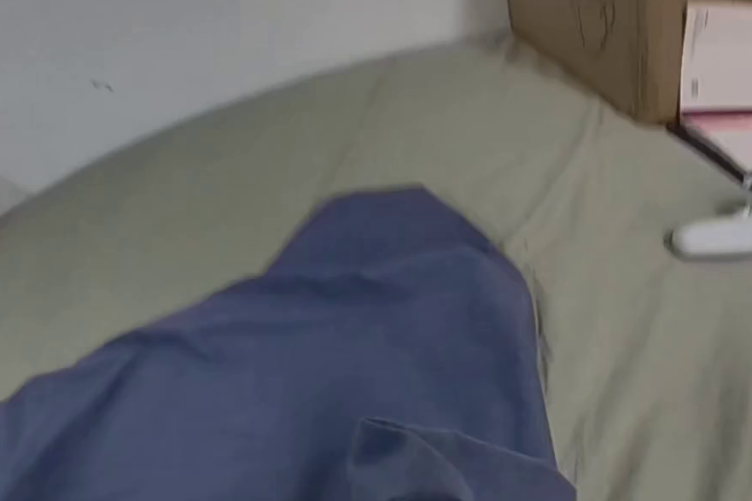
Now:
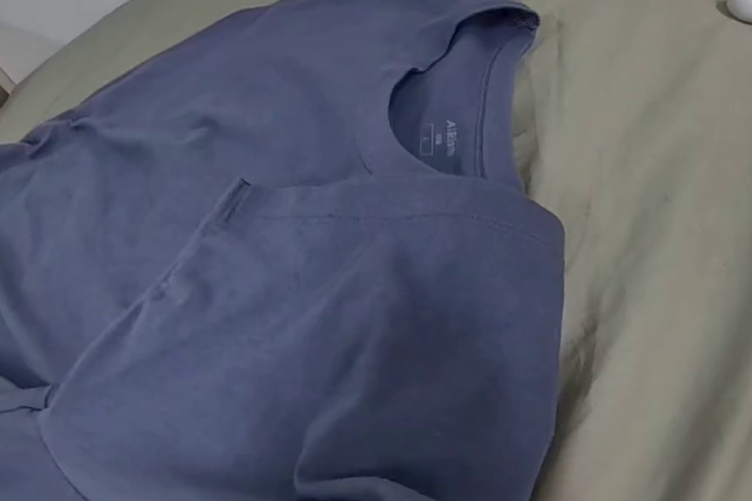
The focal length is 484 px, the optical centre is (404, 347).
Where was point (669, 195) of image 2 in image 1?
[634, 467]
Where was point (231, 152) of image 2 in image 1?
[266, 417]
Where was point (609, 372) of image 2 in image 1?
out of view
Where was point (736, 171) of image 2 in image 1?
[683, 436]
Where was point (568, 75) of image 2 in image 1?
[549, 349]
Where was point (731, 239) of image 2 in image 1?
[680, 499]
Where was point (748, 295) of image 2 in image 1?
out of view
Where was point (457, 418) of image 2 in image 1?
out of view
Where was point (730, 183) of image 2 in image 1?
[678, 448]
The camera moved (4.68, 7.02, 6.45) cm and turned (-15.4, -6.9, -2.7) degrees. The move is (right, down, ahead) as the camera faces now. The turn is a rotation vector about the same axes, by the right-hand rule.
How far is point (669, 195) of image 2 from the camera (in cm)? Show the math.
Match in image 1: (634, 467)
Lens distortion: too large to triangulate
Depth by eye ≈ 17.3 cm
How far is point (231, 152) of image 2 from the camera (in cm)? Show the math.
Match in image 1: (266, 417)
Lens distortion: too large to triangulate
Depth by eye ≈ 25.4 cm
